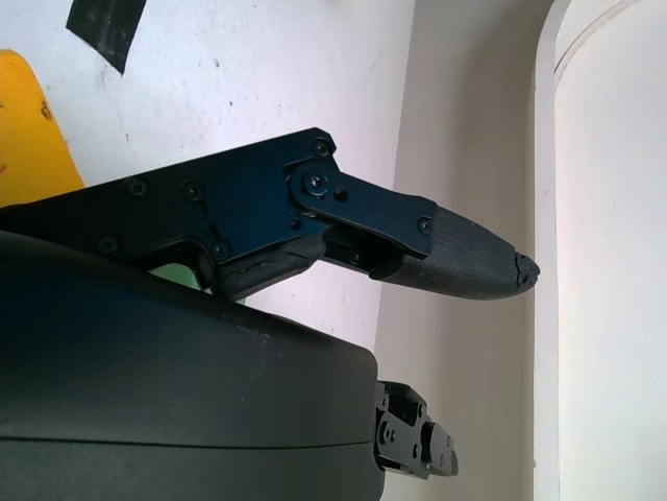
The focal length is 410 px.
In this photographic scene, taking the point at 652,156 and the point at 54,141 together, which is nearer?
the point at 54,141

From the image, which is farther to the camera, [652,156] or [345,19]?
[652,156]

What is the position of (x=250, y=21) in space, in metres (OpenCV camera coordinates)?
(-0.066, -0.167, 0.295)

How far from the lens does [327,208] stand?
8.4 centimetres

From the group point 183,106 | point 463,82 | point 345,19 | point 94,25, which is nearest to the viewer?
point 94,25

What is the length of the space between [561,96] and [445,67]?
29.7 centimetres

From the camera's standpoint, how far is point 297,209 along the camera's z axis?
0.276ft

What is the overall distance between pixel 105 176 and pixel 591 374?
0.861 m

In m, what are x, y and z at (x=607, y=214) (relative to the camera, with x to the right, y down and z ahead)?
(0.555, -0.078, 0.851)

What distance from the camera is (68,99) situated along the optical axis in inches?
6.57

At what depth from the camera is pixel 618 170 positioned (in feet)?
2.851

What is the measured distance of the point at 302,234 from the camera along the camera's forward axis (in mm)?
84

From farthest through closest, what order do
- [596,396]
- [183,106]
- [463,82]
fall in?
[463,82], [596,396], [183,106]

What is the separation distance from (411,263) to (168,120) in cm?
18.4

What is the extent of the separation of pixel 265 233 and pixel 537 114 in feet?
3.031

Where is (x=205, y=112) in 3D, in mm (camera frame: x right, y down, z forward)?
(-84, -86, 251)

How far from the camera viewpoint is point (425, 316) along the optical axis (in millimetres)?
726

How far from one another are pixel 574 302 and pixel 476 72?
553mm

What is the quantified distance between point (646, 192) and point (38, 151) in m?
1.022

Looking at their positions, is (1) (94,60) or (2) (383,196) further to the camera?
(1) (94,60)

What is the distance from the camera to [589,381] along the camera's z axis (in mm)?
762

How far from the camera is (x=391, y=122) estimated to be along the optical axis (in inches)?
29.80

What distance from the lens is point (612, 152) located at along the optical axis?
0.884m
